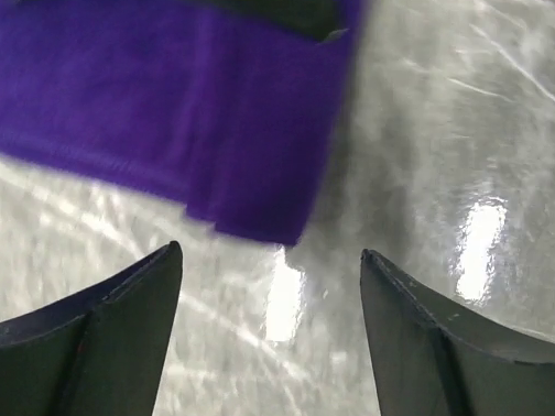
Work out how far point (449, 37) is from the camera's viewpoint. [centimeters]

19.3 cm

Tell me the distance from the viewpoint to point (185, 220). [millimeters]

237 mm

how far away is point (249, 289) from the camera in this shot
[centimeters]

23.1 cm

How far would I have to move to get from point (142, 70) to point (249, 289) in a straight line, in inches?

5.1 in

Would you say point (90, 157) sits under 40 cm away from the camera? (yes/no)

Yes

